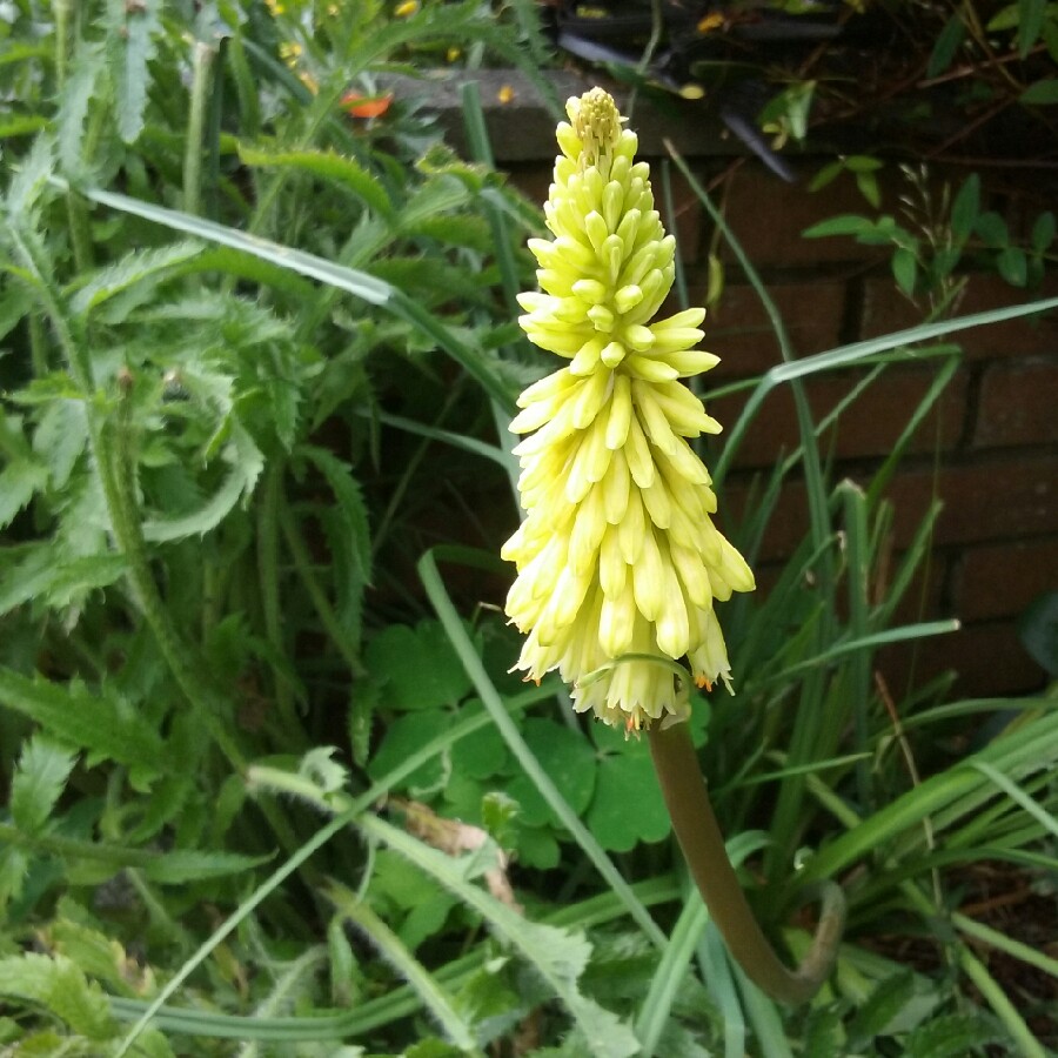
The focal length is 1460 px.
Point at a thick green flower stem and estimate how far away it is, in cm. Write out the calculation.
Position in the image: (727, 883)
Endpoints: (649, 730), (811, 996)
Size in pixels = sqrt((811 - 649)^2 + (996 - 730)^2) = 311 px
Real size ≈ 9.0 cm
Depth = focal length * real size / size in pixels = 1460 * 9.0 / 311 = 42.3 cm
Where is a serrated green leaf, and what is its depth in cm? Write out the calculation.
Position in the image: (326, 172)
Endpoints: (240, 144), (392, 203)
Size in pixels = sqrt((392 - 240)^2 + (203 - 144)^2) = 163 px
Real size ≈ 5.7 cm
Depth = focal length * real size / size in pixels = 1460 * 5.7 / 163 = 51.1 cm
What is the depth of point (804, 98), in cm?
67.9
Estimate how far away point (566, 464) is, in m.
0.391
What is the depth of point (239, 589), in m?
0.585
